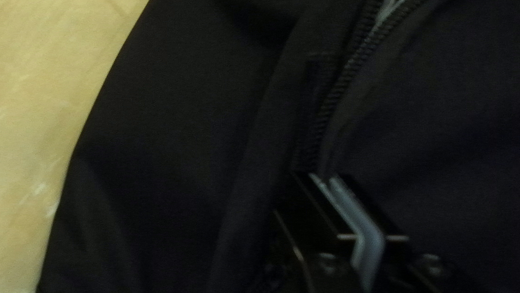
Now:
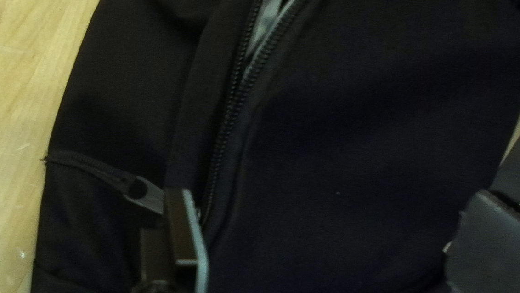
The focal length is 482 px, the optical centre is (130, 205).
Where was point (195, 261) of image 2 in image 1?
on the gripper
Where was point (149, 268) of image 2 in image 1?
on the gripper
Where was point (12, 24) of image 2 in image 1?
out of view
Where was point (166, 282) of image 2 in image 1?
on the gripper
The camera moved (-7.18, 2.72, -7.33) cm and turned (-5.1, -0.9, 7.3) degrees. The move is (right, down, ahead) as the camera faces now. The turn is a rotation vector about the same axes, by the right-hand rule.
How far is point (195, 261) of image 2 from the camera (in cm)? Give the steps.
In image 1: it moves with the camera, so can't triangulate
Estimated depth ≈ 10.9 cm
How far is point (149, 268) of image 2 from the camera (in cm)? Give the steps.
In image 1: it moves with the camera, so can't triangulate
Estimated depth ≈ 11.9 cm
